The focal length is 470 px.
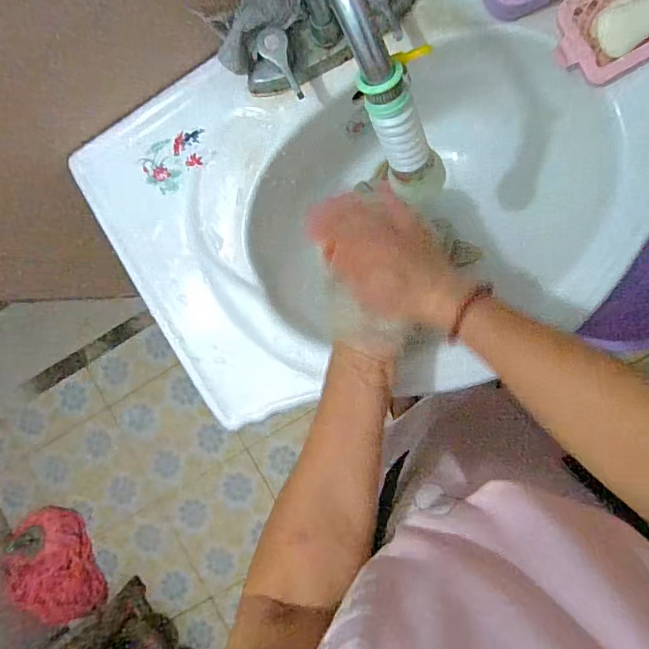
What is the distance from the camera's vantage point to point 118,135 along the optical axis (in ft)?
1.572

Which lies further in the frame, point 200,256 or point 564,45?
point 200,256

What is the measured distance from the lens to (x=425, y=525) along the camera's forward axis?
33.9cm

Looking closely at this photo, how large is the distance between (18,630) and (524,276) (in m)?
1.554

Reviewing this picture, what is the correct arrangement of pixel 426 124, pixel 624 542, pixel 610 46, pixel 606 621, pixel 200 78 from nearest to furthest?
pixel 606 621 < pixel 624 542 < pixel 610 46 < pixel 200 78 < pixel 426 124

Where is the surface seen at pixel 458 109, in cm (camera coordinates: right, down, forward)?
(15.9, -25.6, 52.2)

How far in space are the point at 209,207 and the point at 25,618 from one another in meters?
1.390

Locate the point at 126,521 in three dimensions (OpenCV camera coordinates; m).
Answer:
(-0.532, 0.527, 1.401)

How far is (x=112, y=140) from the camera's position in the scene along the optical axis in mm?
480

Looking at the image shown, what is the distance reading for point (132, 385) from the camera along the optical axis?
1388mm

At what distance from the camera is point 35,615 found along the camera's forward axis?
135.6 centimetres

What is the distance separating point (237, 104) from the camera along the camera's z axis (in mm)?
455

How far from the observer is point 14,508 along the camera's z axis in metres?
1.423

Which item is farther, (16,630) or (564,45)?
(16,630)

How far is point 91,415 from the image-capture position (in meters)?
1.403

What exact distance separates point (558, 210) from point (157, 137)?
0.424 metres

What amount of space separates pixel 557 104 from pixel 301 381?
391mm

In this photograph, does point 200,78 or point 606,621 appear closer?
point 606,621

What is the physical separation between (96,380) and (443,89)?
1.231 m

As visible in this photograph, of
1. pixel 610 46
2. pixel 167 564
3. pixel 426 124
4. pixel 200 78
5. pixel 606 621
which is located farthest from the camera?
pixel 167 564

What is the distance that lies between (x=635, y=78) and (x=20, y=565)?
5.493 ft

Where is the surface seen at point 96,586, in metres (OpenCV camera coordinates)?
(-0.605, 0.693, 1.408)

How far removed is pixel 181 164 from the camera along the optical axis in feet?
1.569
